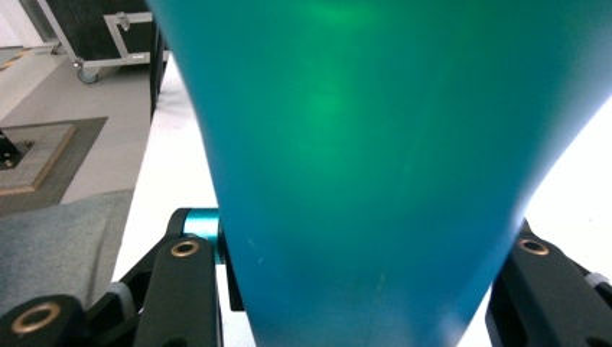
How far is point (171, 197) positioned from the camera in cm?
22.4

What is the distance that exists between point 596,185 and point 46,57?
2811 mm

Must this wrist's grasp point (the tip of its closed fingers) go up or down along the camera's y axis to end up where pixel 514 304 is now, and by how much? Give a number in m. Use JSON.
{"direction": "down", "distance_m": 0.020}

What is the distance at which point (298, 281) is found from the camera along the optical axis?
2.43 inches

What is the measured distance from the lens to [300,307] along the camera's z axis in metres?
0.07

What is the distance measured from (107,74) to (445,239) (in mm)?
2253

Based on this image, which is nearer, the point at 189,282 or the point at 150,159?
the point at 189,282

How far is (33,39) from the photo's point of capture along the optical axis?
2161 mm

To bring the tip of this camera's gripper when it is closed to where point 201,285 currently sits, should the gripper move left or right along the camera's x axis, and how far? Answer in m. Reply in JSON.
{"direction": "left", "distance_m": 0.030}

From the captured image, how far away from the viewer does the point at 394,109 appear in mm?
39

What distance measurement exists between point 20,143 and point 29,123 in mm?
210

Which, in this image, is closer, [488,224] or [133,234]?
[488,224]

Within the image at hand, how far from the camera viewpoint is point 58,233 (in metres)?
0.27

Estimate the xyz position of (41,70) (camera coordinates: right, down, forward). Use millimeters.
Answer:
(-1649, -640, 1940)

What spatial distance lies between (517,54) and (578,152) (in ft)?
0.95

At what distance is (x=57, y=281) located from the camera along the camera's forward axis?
0.822 feet

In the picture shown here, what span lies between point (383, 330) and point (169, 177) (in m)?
0.21

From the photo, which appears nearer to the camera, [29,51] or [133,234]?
[133,234]

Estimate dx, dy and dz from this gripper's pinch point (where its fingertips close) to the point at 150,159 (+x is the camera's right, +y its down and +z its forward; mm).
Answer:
(-135, -17, 142)

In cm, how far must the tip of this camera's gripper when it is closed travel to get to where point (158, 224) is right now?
14.4

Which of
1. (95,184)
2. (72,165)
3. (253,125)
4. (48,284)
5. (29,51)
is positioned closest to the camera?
(253,125)

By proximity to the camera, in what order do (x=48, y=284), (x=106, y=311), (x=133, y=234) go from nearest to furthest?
(x=106, y=311), (x=133, y=234), (x=48, y=284)

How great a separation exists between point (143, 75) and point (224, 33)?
6.850 feet

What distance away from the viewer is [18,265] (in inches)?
9.80

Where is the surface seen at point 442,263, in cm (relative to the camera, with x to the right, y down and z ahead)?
(2.5, 1.6, 5.7)

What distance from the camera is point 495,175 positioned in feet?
0.15

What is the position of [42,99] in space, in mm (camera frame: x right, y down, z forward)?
(-1408, -395, 1666)
